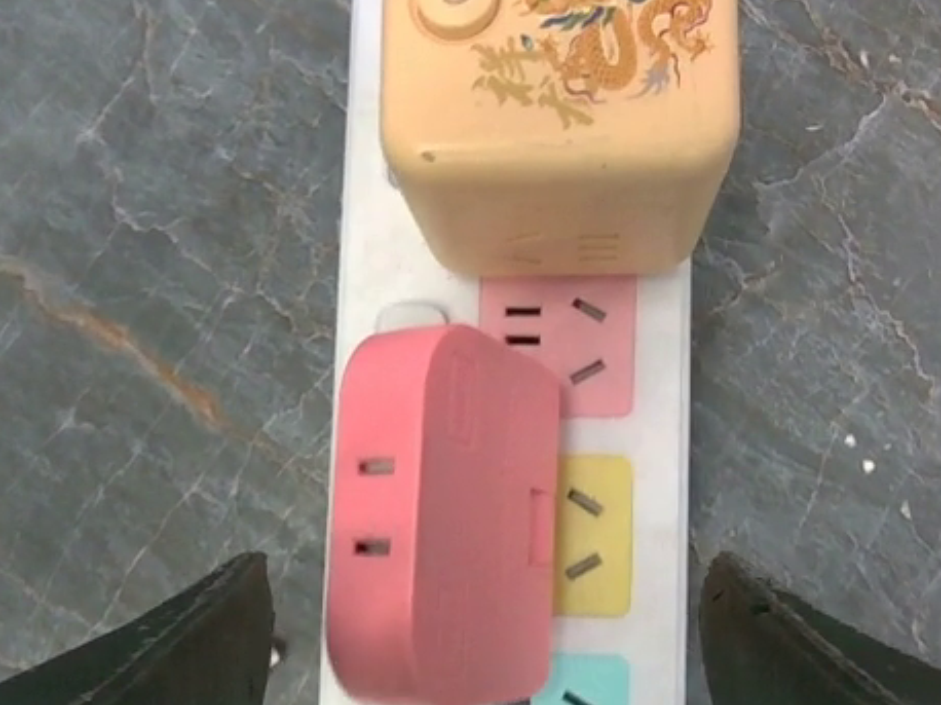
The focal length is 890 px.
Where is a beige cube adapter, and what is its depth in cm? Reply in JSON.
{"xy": [561, 75], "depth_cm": 13.5}
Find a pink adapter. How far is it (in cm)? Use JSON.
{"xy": [446, 399], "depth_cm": 14.3}
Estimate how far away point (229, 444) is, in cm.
22.9
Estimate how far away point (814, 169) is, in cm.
22.0
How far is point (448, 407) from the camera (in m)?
0.14
